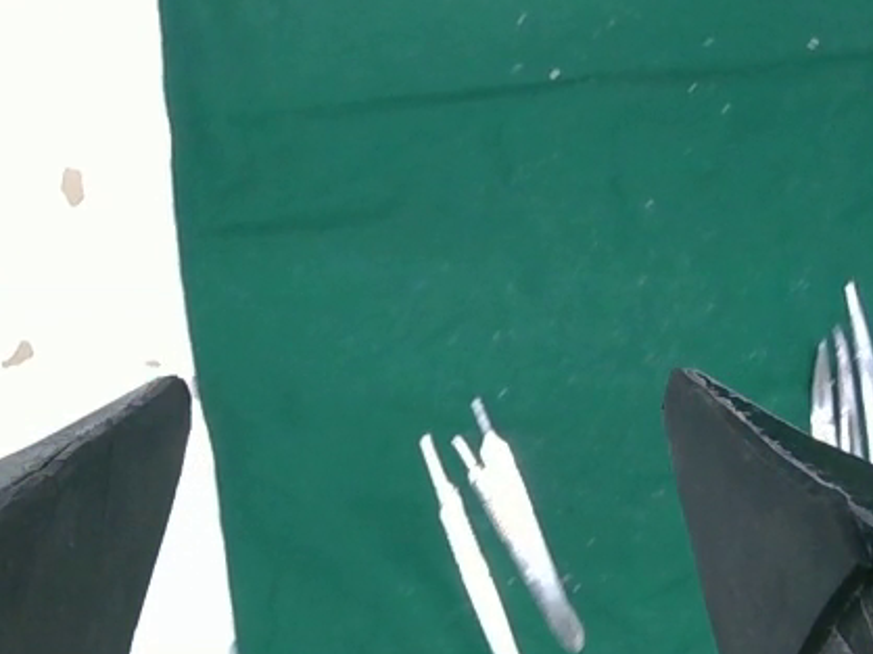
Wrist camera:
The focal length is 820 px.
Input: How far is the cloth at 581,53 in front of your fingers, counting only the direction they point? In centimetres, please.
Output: 24.7 cm.
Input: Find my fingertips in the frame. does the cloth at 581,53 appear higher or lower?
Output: Higher.
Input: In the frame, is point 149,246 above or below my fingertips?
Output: Above.
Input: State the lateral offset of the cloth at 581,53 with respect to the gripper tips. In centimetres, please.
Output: Right: 6.1 cm.
